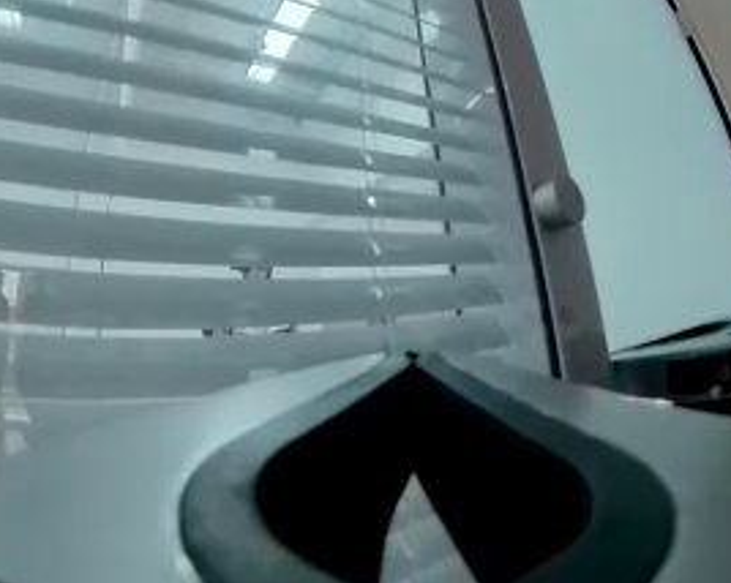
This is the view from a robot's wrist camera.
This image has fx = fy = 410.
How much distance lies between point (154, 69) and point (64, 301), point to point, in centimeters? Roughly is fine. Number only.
10
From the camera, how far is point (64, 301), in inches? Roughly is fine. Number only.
6
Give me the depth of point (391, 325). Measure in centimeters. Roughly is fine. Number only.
18
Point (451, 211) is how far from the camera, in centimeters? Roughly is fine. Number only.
20
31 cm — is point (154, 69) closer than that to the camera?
Yep
